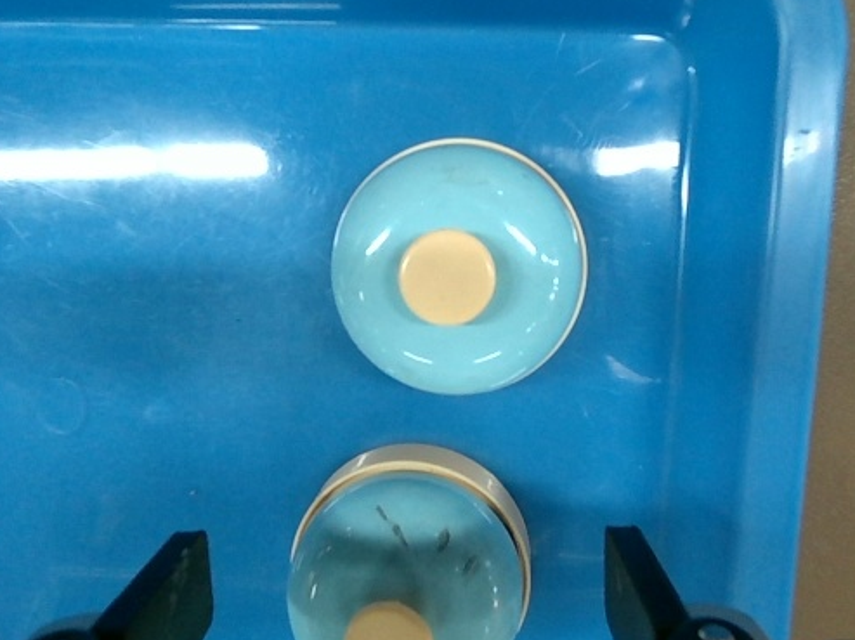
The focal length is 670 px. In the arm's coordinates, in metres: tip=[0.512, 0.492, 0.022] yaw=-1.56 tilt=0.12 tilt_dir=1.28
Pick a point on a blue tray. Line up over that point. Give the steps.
Blue tray: at (156, 75)
Going straight down, the gripper lands at: (407, 540)
Error right in the image ≈ -0.070 m
Error up in the image ≈ 0.119 m
Image right, in the arm's axes = (cos(yaw), sin(yaw)) = (cos(-1.56), sin(-1.56)) = (0.011, -1.000)
Image up, in the arm's axes = (-sin(yaw), cos(yaw)) = (1.000, 0.011)
Move = error right × image right + error up × image up = -0.070 × (0.011, -1.000) + 0.119 × (1.000, 0.011) = (0.118, 0.071) m
Goal = tip + move = (0.512, 0.492) + (0.118, 0.071) = (0.630, 0.563) m
Length of the move = √(0.118² + 0.071²) = 0.138 m
Lined up before moving (within 0.02 m)? 0.138 ≥ 0.02, so no
